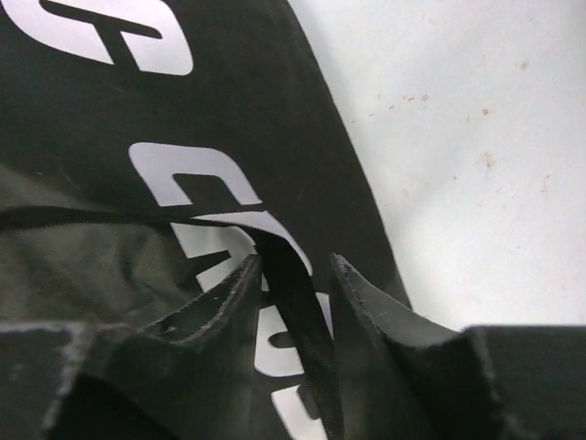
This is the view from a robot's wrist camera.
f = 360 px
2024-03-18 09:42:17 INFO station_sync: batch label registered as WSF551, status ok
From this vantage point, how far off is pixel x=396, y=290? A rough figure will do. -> 225mm.
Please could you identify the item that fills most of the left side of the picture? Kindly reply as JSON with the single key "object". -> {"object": "black fabric-like item with large pale lettering"}
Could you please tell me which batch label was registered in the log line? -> The registered batch label is WSF551.
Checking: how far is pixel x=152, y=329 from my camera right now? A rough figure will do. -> 75mm.
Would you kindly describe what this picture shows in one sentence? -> A gripper's dark fingers reach over a folded black fabric-like item with large pale lettering, lying on a white surface with a few small brownish specks.
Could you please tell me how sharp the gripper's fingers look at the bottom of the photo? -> Blurry and out of focus
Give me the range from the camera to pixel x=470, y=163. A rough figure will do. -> 246mm.
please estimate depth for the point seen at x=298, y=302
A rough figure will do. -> 207mm.
